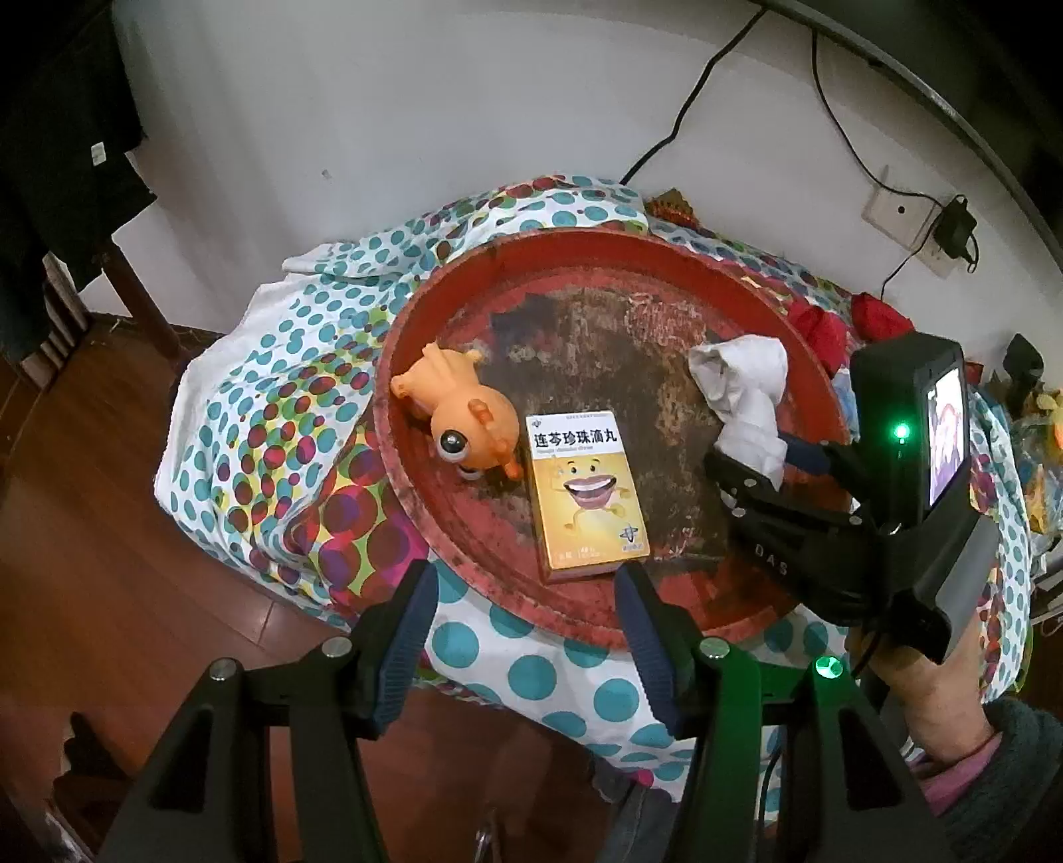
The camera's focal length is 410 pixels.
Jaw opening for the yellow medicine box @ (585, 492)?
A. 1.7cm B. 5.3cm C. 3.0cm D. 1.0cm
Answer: B
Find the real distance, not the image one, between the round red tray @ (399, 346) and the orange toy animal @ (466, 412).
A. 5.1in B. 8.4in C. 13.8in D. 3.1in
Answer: D
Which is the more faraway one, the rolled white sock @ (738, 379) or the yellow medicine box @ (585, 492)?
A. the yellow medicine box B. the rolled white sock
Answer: B
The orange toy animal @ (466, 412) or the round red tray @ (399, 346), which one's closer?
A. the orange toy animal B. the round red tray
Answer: A
